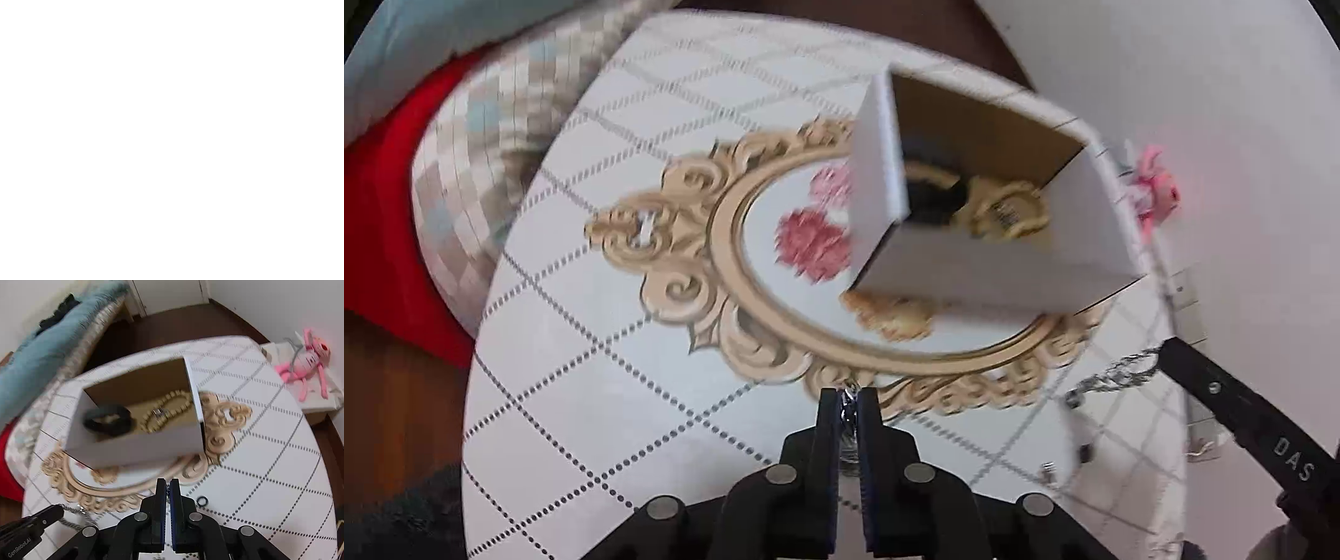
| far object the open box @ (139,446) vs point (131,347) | point (131,347) |
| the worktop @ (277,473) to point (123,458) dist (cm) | 19.9 |
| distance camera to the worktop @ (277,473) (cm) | 17.1 |
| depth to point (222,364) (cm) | 30.7 |
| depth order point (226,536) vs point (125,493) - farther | point (125,493) |
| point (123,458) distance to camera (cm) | 20.4 |
